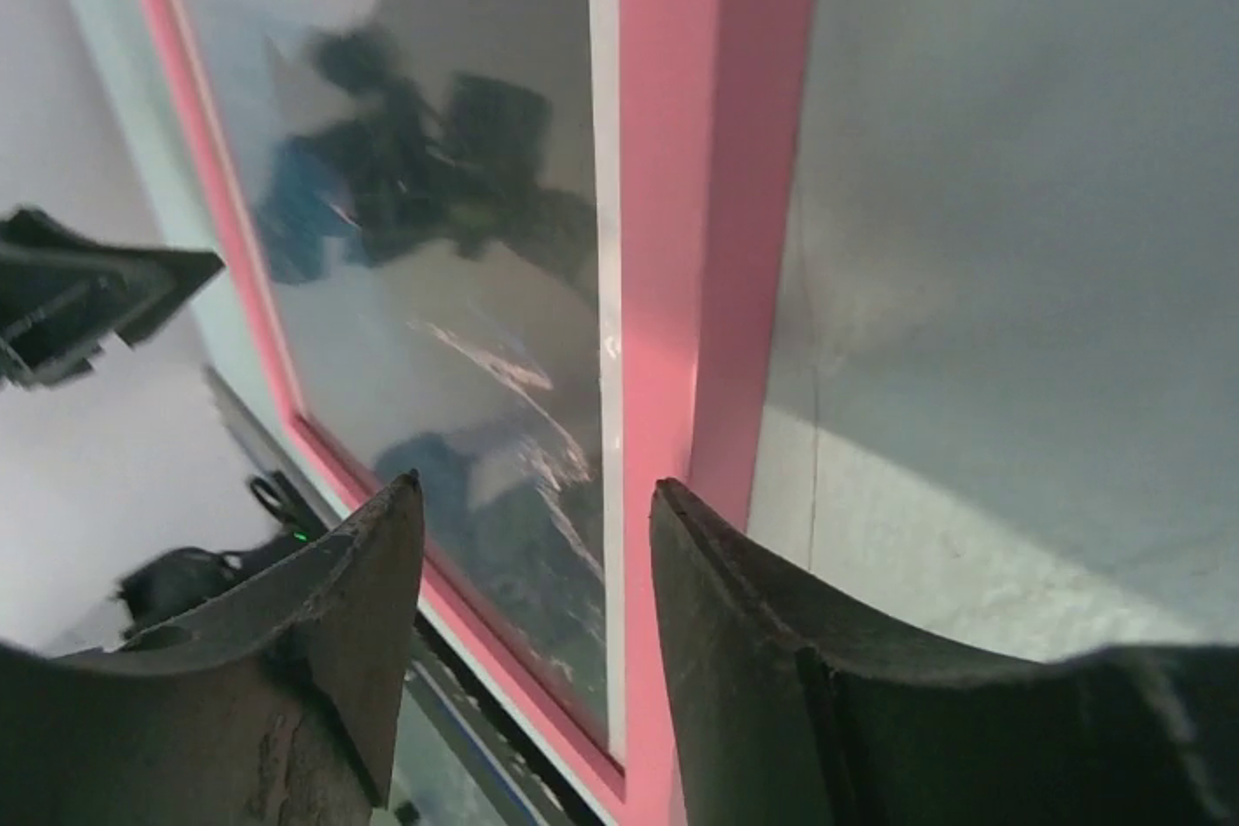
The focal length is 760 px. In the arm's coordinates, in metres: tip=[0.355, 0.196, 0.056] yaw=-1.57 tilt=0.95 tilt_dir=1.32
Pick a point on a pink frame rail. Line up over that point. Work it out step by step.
Pink frame rail: at (709, 37)
Going straight down, the gripper lands at: (633, 440)
Offset right in the picture ≈ 0.005 m
Offset up in the picture ≈ 0.081 m
Picture right, in the arm's axes = (cos(yaw), sin(yaw)) = (cos(-1.57), sin(-1.57)) = (0.001, -1.000)
Picture up, in the arm's axes = (-sin(yaw), cos(yaw)) = (1.000, 0.001)
Move = offset right × picture right + offset up × picture up = 0.005 × (0.001, -1.000) + 0.081 × (1.000, 0.001) = (0.081, -0.005) m
Target = tip + move = (0.355, 0.196) + (0.081, -0.005) = (0.436, 0.191) m
Length of the move = √(0.081² + (-0.005)²) = 0.081 m
Lined up to begin with (within 0.02 m)? 0.081 ≥ 0.02, so no
